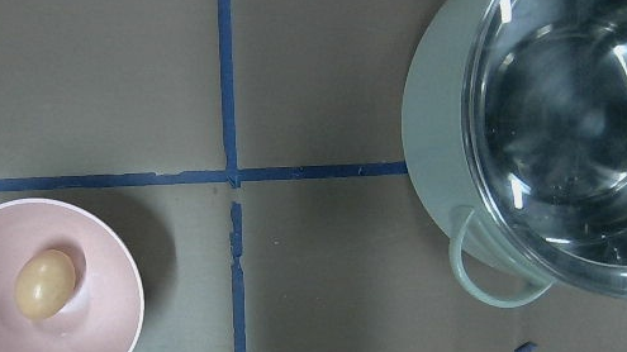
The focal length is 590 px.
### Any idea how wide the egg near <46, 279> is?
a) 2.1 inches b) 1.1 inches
a

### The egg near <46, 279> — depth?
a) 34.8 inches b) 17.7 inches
b

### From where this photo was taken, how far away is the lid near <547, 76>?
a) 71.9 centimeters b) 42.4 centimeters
b

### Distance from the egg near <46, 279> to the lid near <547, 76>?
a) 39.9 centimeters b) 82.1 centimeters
a

